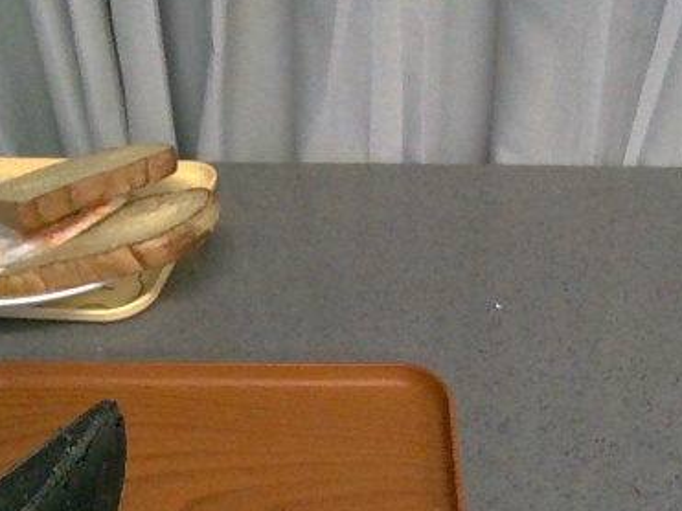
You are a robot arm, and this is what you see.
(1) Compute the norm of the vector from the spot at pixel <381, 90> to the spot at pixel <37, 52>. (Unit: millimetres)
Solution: 315
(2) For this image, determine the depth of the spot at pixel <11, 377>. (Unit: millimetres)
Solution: 461
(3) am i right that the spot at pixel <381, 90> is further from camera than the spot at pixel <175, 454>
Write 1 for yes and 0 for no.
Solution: 1
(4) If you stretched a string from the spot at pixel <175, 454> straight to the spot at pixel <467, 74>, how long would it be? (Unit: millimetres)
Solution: 427
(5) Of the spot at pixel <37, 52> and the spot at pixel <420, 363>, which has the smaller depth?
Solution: spot at pixel <420, 363>
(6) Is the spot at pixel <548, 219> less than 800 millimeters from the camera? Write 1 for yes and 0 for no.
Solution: 1
